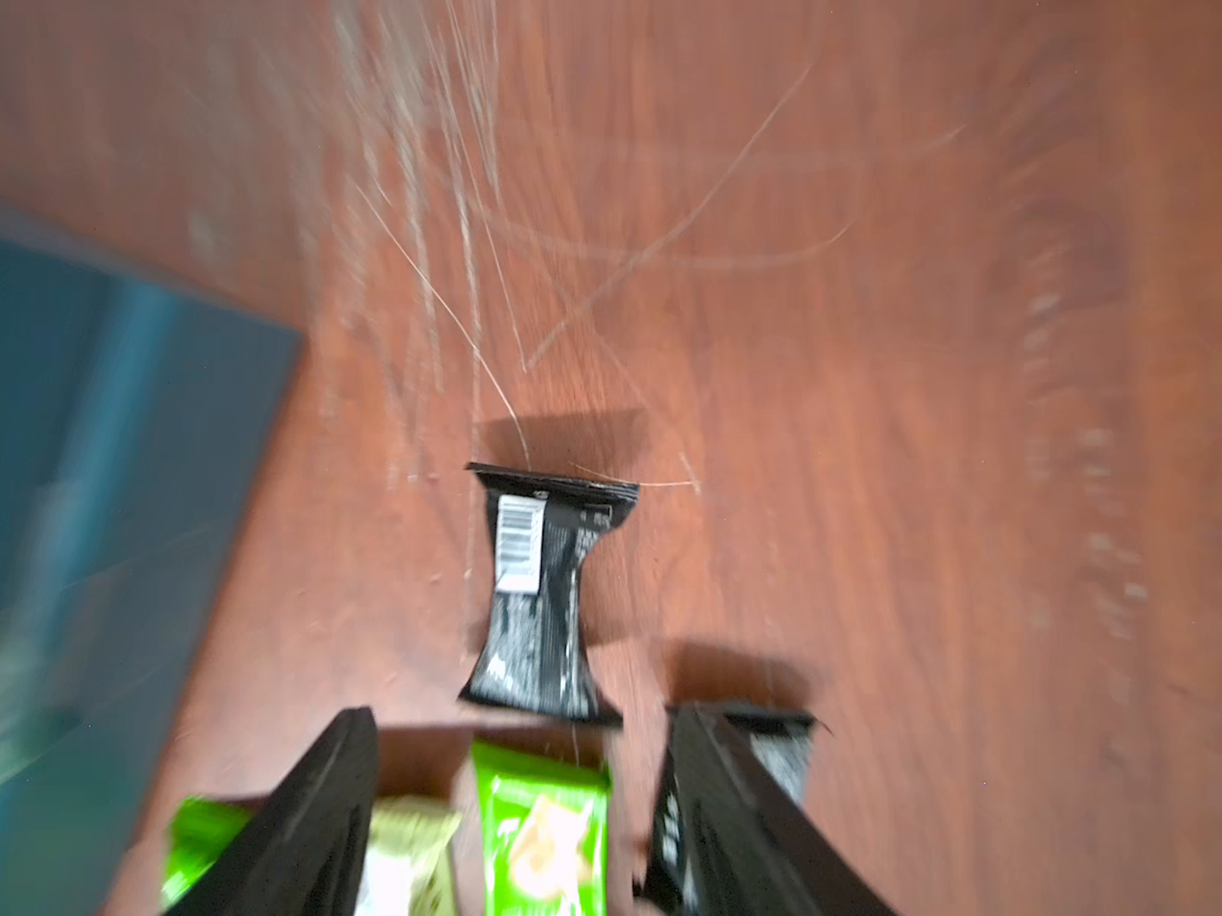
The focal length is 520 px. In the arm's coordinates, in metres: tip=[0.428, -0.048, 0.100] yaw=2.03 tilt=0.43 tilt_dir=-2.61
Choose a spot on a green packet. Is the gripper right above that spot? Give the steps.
Green packet: pixel (541, 798)
Spot straight below the gripper: (545, 614)
Error right in the picture ≈ -0.001 m
Error up in the picture ≈ -0.061 m
Picture right, in the arm's axes = (cos(yaw), sin(yaw)) = (cos(2.03), sin(2.03)) = (-0.443, 0.896)
Picture up, in the arm's axes = (-sin(yaw), cos(yaw)) = (-0.896, -0.443)
Move = error right * picture right + error up * picture up = -0.001 * (-0.443, 0.896) + (-0.061) * (-0.896, -0.443) = (0.055, 0.026) m
Goal = tip + move = (0.428, -0.048) + (0.055, 0.026) = (0.483, -0.022) m
Distance to move = sqrt(0.055^2 + 0.026^2) = 0.061 m
Lined up (within 0.02 m)? 0.061 >= 0.02, so no
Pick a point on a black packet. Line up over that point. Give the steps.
Black packet: pixel (551, 515)
Spot straight below the gripper: (545, 614)
Error right in the picture ≈ 0.002 m
Error up in the picture ≈ 0.028 m
Picture right, in the arm's axes = (cos(yaw), sin(yaw)) = (cos(2.03), sin(2.03)) = (-0.443, 0.896)
Picture up, in the arm's axes = (-sin(yaw), cos(yaw)) = (-0.896, -0.443)
Move = error right * picture right + error up * picture up = 0.002 * (-0.443, 0.896) + 0.028 * (-0.896, -0.443) = (-0.026, -0.011) m
Goal = tip + move = (0.428, -0.048) + (-0.026, -0.011) = (0.402, -0.059) m
Distance to move = sqrt((-0.026)^2 + (-0.011)^2) = 0.028 m
Lined up already (within 0.02 m)? 0.028 >= 0.02, so no
